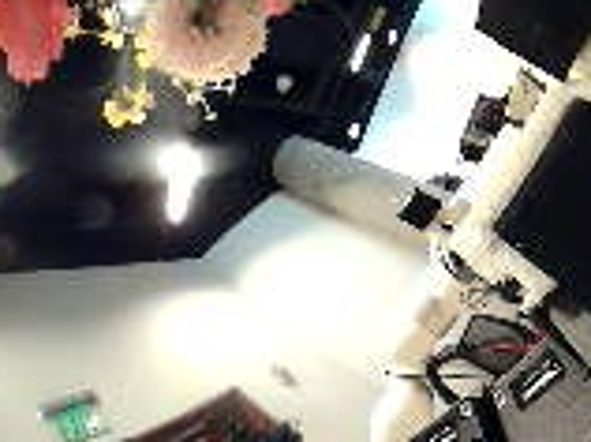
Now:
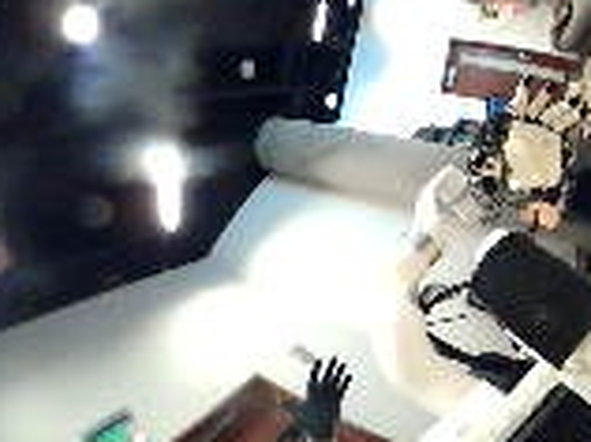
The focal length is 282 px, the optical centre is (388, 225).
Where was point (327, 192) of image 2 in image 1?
[335, 220]
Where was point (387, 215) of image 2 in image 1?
[392, 252]
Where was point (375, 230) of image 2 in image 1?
[379, 265]
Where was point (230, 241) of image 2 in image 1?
[228, 247]
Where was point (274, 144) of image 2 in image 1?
[292, 162]
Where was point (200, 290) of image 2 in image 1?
[190, 288]
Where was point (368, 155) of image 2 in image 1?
[381, 191]
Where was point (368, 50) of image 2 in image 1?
[398, 91]
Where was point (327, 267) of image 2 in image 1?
[323, 294]
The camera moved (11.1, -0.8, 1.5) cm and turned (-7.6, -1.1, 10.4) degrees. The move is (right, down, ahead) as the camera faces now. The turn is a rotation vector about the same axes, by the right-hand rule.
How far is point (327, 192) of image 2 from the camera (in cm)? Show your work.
Same point in image 1: (335, 220)
Lens distortion: small
Without the rotation = (335, 220) rotated by (7.6, 1.1, -10.4) degrees = (337, 192)
Shift in x = 337 - 327 = 10 px
Pixels from centre = 337 - 388 = -51 px
Depth = (focal length * move right - pixels from centre * move ahead) / shift = (282 * 11.1 - (-51) * 1.5) / 10 = (3130.2 - (-76.5)) / 10 = 3206.7 / 10 = 320.7 cm
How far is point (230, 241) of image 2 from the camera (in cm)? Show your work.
Same point in image 1: (228, 247)
Lens distortion: too large to triangulate
Estimated depth ≈ 271.6 cm
